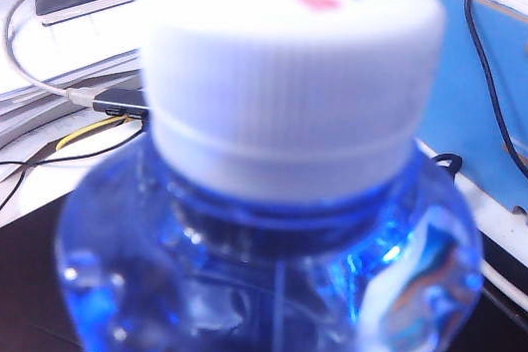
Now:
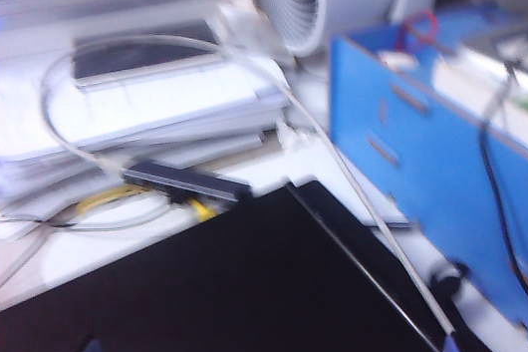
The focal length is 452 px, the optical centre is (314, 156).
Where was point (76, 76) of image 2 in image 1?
[41, 13]
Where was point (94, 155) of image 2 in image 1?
[64, 88]
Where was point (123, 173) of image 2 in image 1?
[92, 101]
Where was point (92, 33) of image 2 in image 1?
out of view
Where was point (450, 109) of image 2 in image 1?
out of view
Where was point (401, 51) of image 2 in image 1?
out of view
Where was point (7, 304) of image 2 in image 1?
out of view
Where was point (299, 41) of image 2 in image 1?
out of view
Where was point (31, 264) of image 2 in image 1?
[12, 201]
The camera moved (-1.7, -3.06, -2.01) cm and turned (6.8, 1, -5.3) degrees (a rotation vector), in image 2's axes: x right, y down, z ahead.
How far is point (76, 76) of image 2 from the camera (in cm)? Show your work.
Match in image 1: (41, 13)
Lens distortion: small
Corrected for the turn = (41, 13) rotated by (-6.8, -1, 5.3) degrees = (51, 45)
Parallax in y = 45 - 76 = -31 px
Pixels from centre = 45 - 156 = -111 px
Depth = (focal length * move down - pixels from centre * move ahead) / parallax = (452 * (-3.06) - (-111) * (-2.01)) / (-31) = (-1383.12 - 223.11) / (-31) = -1606.23 / (-31) = 51.8 cm
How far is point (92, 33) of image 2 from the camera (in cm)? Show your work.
Match in image 1: out of view, so can't triangulate
Depth by eye ~ 59.4 cm
